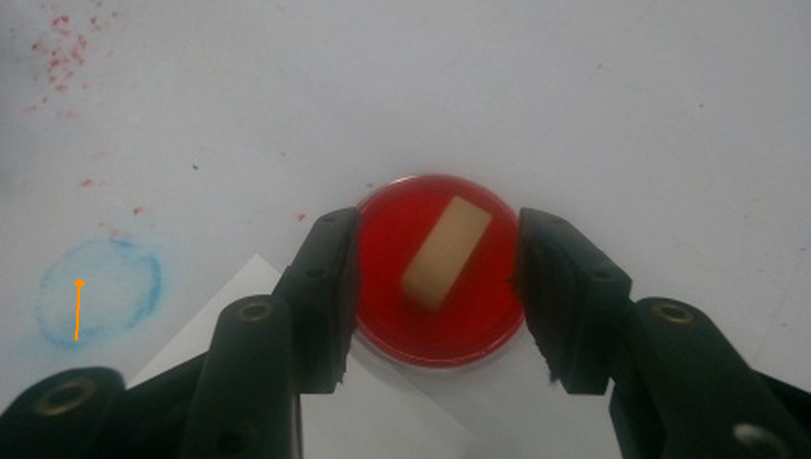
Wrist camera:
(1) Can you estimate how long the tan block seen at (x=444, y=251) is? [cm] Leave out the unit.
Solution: 3.8
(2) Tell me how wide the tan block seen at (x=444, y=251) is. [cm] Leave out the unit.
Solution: 1.5
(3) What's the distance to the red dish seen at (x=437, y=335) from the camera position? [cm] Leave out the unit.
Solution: 14.9
